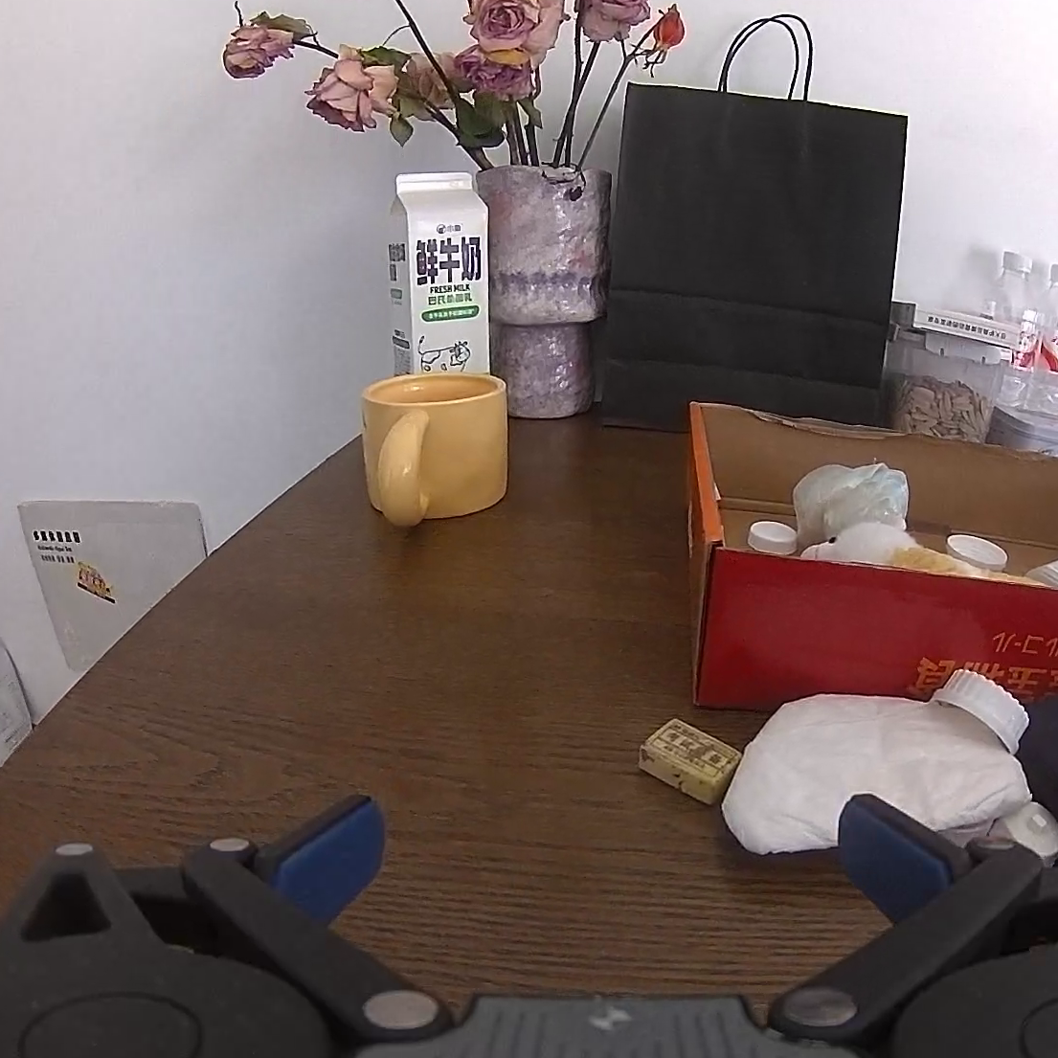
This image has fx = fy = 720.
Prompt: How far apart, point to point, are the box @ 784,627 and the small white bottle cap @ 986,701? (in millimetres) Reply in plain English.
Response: The estimated distance from the small white bottle cap @ 986,701 to the box @ 784,627 is 83 millimetres.

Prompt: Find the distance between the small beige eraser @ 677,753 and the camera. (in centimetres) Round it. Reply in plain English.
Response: Along the camera's viewing axis, the small beige eraser @ 677,753 is 25 centimetres out.

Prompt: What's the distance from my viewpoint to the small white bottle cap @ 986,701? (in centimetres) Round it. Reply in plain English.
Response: In this image, the depth of the small white bottle cap @ 986,701 is roughly 24 centimetres.

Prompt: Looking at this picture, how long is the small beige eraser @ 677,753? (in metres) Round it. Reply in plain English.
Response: Taking its longest dimension, the small beige eraser @ 677,753 measures about 0.03 metres.

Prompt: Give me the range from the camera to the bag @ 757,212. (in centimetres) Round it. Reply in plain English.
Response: Measured from the camera, the bag @ 757,212 is 55 centimetres away.

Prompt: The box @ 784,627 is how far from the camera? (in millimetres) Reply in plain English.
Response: In this image, the depth of the box @ 784,627 is roughly 263 millimetres.

